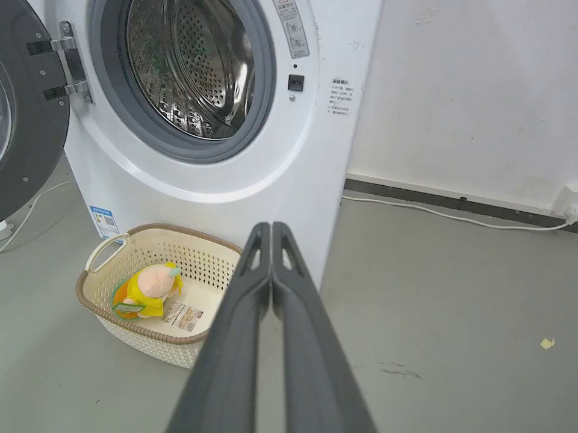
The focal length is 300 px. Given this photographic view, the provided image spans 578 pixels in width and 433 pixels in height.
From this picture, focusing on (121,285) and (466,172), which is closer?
(121,285)

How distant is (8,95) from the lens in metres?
0.411

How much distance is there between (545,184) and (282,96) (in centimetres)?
92.4

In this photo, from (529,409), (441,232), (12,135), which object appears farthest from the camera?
(441,232)

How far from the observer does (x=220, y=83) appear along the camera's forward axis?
2.625 ft

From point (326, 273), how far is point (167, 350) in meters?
0.433

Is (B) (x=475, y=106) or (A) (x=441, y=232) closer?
(B) (x=475, y=106)

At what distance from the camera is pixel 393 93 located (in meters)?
0.888

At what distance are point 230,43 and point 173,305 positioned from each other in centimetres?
67.0

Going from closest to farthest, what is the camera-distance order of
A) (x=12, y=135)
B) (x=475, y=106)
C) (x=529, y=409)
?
(x=12, y=135) → (x=529, y=409) → (x=475, y=106)

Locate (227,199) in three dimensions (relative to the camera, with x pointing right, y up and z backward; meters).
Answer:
(-0.119, 0.034, -0.570)

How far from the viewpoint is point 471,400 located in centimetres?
56.5

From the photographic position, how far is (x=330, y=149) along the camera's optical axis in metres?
0.454

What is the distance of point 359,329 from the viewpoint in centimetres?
66.6

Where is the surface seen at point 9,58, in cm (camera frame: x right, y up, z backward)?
(-42.4, 24.2, -39.8)

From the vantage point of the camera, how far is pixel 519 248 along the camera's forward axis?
3.003ft

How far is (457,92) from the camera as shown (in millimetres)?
847

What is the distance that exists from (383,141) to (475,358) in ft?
2.113

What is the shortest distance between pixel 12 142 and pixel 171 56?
37.3cm

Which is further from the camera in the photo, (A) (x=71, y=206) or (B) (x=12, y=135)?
(A) (x=71, y=206)

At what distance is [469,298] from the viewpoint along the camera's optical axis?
757 millimetres

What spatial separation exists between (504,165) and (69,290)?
1.249m

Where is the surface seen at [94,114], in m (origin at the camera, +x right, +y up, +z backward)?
(-0.386, 0.204, -0.553)
